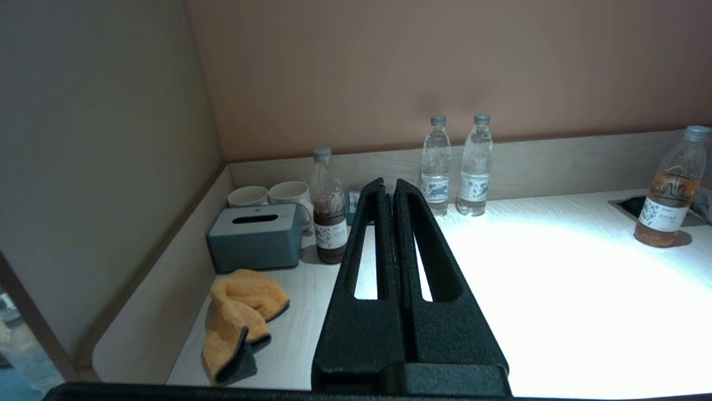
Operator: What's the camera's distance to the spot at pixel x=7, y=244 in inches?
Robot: About 12.0in
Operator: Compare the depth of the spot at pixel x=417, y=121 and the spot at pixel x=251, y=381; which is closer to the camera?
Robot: The spot at pixel x=251, y=381
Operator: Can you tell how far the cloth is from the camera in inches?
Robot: About 20.4in
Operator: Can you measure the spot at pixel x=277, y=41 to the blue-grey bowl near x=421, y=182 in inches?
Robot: No blue-grey bowl in view, so I can't say.
